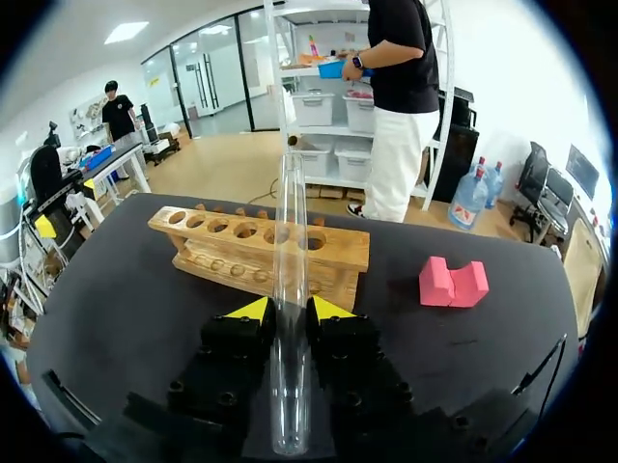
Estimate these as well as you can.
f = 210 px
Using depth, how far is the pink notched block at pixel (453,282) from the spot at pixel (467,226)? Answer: My estimate is 150.2 cm.
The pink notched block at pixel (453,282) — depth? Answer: About 17.8 cm from the camera.
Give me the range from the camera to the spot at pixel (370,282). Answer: I'd estimate 21.8 cm.
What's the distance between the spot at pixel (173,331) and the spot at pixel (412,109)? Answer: Roughly 81.6 cm.
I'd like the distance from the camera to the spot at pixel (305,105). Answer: It's roughly 116.4 cm from the lens.
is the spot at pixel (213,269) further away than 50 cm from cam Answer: No.
